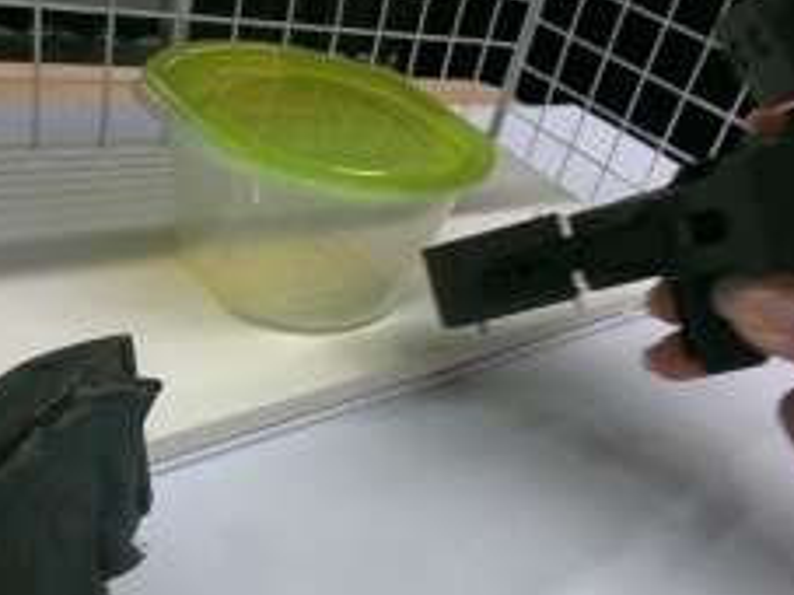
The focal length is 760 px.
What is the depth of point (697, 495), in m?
0.263
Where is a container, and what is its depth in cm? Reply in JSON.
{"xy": [295, 264], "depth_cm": 22.4}
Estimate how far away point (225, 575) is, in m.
0.182
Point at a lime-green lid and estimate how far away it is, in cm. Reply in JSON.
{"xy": [313, 117], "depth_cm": 25.8}
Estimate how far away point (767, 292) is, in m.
0.182
